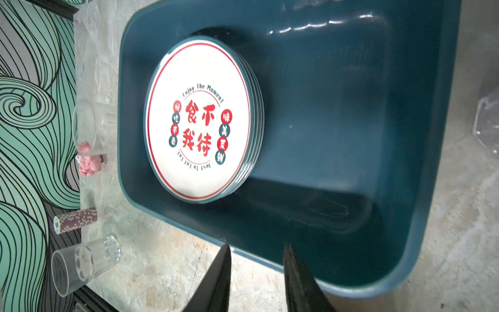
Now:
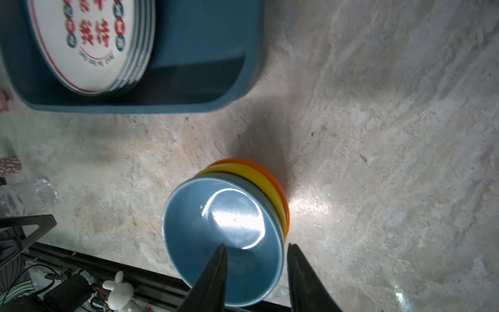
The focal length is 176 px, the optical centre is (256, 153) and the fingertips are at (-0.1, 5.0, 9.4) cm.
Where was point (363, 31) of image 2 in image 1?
out of view
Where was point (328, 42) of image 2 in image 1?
[475, 207]
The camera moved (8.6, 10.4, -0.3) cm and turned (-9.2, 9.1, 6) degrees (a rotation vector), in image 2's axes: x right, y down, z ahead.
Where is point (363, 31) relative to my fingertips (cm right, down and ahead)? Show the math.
Same point in image 1: out of view, so can't triangulate
Depth by eye ≈ 16.9 cm
Right of the camera ≈ 10.2 cm
Down from the camera ≈ -11.0 cm
From the fingertips = (right, down, depth) − fingertips = (10.2, -11.0, 16.9) − (-0.1, 5.0, 9.4) = (10.3, -16.0, 7.5) cm
Is that point where the fingertips would close? no
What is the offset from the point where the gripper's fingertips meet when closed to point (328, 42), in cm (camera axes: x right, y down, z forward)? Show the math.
Same point in image 1: (475, 207)
Lens distortion: small, but non-square pixels can throw off triangulation
Depth by eye ≈ 17.9 cm
Right of the camera ≈ 7.3 cm
Down from the camera ≈ -10.6 cm
From the fingertips = (right, down, depth) − fingertips = (7.3, -10.6, 17.9) − (-0.1, 5.0, 9.4) = (7.4, -15.6, 8.5) cm
Is that point where the fingertips would close? no
